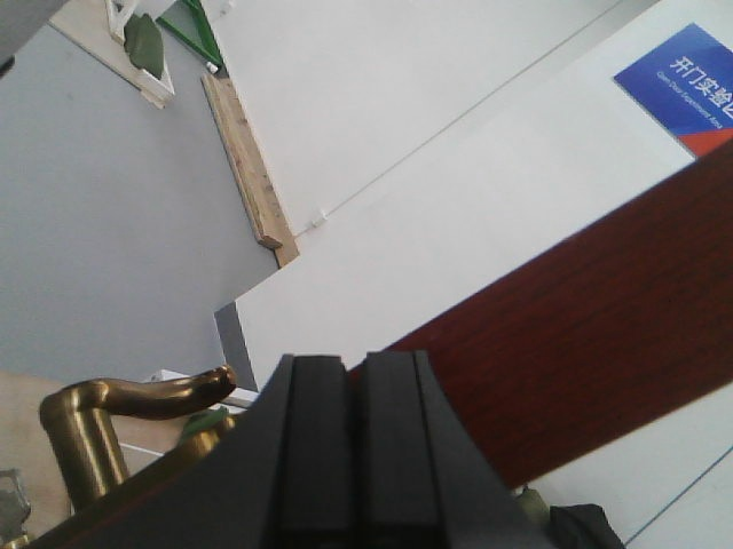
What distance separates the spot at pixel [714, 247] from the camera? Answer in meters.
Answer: 0.128 meters
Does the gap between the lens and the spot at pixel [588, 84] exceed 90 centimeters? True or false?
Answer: True
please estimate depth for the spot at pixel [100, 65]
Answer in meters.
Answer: 2.821 meters
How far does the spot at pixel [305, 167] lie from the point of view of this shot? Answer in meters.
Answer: 3.245 meters
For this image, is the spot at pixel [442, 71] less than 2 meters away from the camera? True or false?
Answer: False
